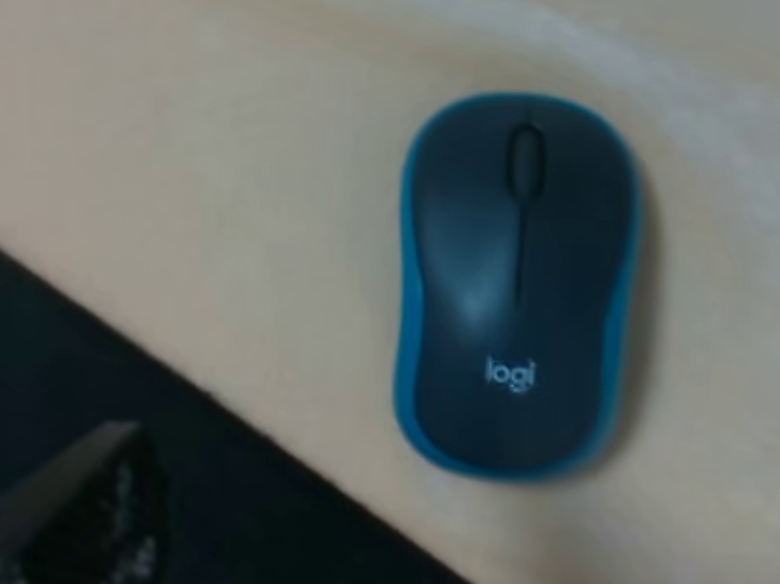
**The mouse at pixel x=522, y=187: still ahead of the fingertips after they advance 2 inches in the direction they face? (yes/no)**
Yes

